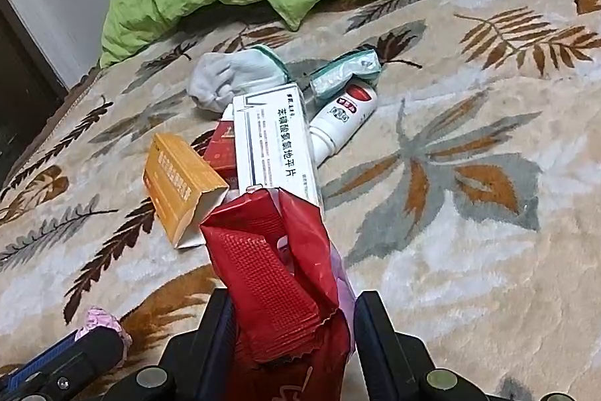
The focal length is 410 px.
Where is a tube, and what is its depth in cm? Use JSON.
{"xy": [343, 120], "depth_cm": 29.0}
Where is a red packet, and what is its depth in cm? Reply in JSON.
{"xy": [283, 333], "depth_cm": 10.3}
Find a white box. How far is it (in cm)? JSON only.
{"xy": [277, 144], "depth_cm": 27.5}
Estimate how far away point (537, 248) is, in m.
0.177
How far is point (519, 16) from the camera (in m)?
0.347
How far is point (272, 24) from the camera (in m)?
0.531
